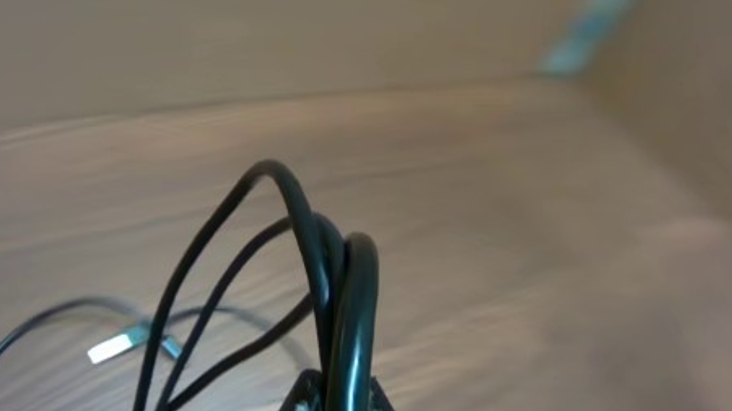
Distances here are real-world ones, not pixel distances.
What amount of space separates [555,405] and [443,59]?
53.9cm

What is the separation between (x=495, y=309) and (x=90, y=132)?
0.484m

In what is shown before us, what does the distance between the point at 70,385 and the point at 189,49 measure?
37.5cm

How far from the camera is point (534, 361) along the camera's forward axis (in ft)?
1.827

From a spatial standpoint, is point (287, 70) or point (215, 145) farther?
point (287, 70)

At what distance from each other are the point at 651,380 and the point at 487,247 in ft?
0.756

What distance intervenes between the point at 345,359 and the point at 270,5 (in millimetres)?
595

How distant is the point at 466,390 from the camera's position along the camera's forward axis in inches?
19.83

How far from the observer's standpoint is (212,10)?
1.878ft

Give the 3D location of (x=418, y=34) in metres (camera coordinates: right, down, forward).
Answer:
(0.076, -0.248, 0.773)

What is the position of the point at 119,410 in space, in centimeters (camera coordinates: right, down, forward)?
(-18.6, 15.5, 38.8)

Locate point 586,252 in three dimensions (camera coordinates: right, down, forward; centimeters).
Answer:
(29.3, 6.3, 71.3)

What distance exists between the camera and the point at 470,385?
510 millimetres

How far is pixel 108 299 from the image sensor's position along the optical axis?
0.443 meters

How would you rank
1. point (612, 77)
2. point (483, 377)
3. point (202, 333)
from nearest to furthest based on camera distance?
point (202, 333), point (483, 377), point (612, 77)

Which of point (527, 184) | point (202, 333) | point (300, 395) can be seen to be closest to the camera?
point (300, 395)

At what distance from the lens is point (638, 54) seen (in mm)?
987

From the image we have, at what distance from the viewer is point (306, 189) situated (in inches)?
24.24

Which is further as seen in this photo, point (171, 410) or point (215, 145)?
point (215, 145)

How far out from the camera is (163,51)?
22.73 inches

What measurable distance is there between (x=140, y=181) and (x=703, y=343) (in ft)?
2.284

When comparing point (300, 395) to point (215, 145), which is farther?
point (215, 145)

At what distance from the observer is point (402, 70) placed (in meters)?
0.814
